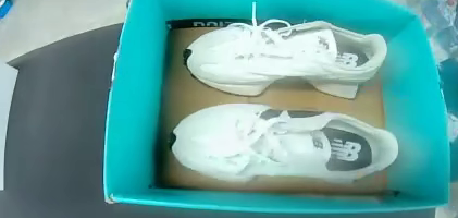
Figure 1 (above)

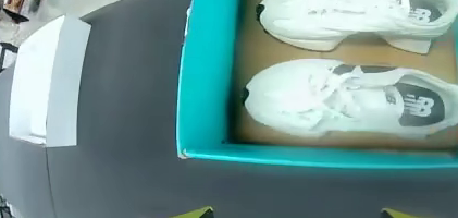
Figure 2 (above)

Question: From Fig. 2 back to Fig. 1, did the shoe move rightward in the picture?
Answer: no

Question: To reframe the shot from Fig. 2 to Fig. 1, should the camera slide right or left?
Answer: right

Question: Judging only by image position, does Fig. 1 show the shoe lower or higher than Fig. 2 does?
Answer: lower

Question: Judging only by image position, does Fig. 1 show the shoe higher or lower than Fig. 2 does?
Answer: lower

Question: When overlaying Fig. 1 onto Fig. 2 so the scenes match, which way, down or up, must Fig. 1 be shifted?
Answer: up

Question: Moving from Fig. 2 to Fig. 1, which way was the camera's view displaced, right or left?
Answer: right

